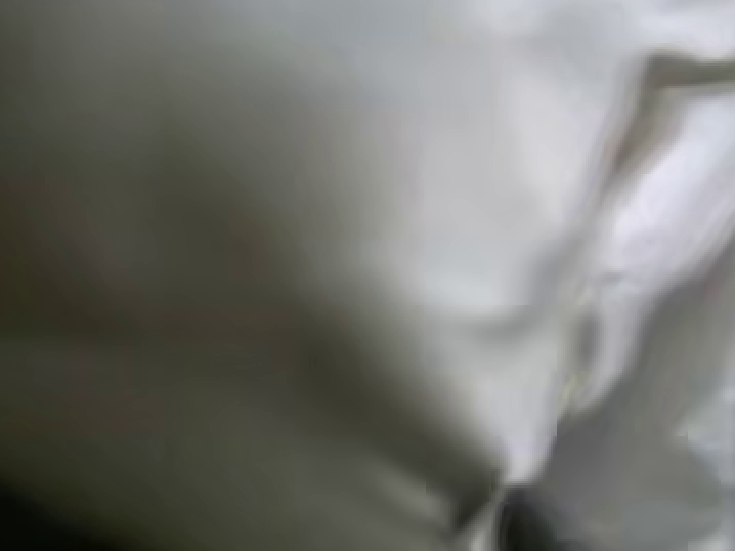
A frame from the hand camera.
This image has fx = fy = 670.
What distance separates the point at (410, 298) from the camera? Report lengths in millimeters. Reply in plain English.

Relative to the camera, the point at (410, 298) sits at a depth of 91 millimeters.

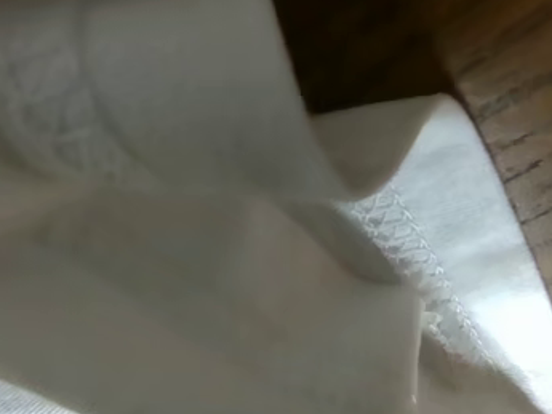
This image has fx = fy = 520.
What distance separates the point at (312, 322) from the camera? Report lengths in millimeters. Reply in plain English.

Relative to the camera, the point at (312, 322) sits at a depth of 78 millimeters.

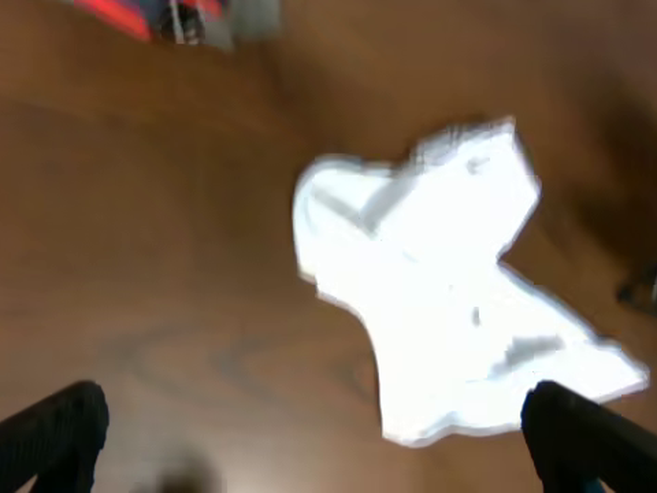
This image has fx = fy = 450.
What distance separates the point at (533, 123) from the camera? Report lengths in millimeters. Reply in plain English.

Relative to the camera, the point at (533, 123) sits at a depth of 520 millimeters.

